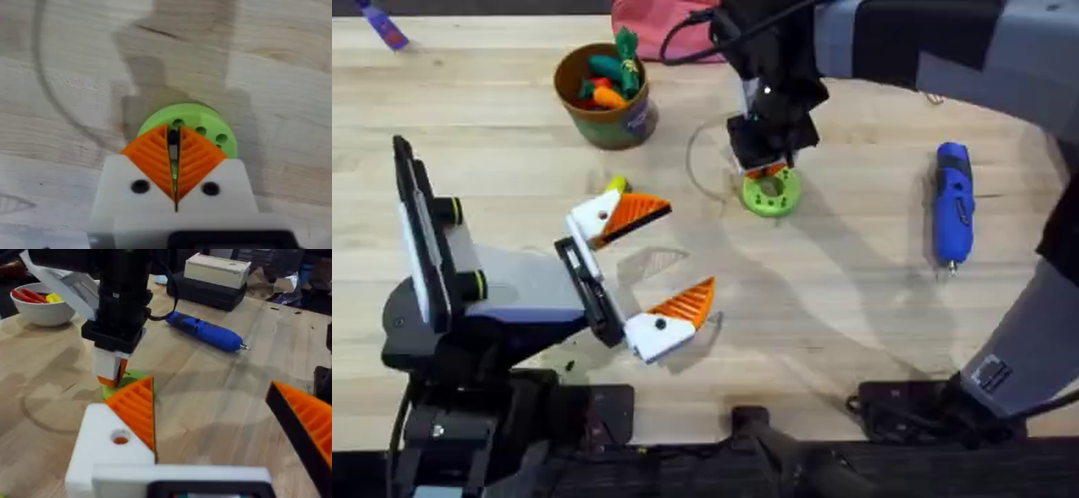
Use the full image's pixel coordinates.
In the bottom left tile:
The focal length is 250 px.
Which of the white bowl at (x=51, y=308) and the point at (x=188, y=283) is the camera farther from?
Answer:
I'd go with the point at (x=188, y=283).
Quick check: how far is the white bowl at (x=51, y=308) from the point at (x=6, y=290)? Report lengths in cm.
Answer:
Looks like 312.6 cm.
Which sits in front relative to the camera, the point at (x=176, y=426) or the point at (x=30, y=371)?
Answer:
Going with the point at (x=176, y=426).
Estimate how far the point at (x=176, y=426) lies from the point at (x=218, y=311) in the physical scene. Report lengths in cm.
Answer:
About 50.6 cm, straight-line.
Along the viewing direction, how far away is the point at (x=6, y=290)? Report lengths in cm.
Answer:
Close to 300.0 cm.
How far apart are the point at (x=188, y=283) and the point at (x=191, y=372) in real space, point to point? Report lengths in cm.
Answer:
roughly 41.5 cm
